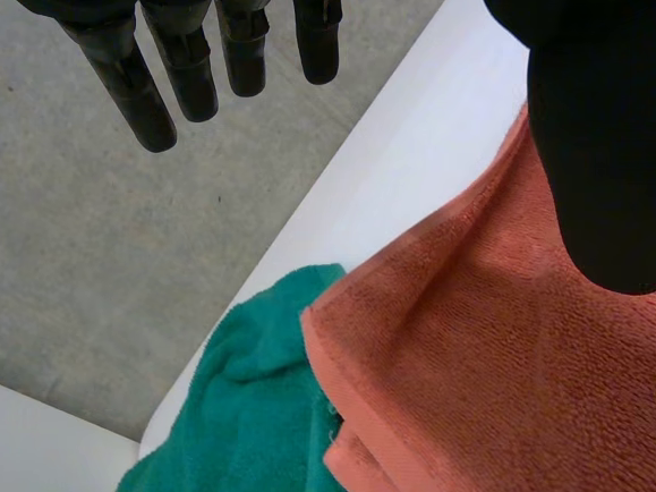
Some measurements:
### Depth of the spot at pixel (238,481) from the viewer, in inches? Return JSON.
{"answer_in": 11.4}

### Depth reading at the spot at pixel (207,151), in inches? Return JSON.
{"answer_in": 24.4}

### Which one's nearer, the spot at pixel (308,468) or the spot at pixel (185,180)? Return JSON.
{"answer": "spot at pixel (308,468)"}

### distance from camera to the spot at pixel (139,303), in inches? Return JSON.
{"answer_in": 24.5}

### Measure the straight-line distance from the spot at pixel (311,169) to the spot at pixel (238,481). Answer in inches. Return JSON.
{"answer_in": 18.6}

